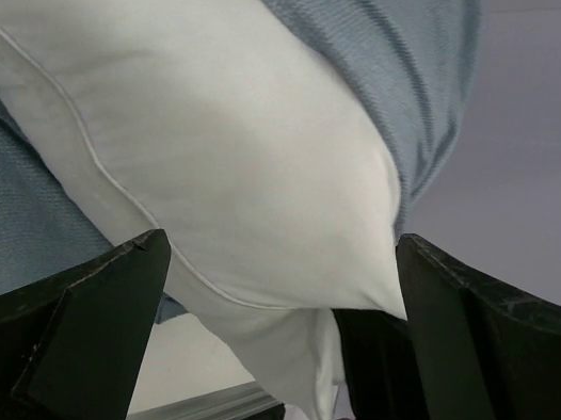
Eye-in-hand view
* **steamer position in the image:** No steamer in view.
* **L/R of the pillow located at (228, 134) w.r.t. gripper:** Left.
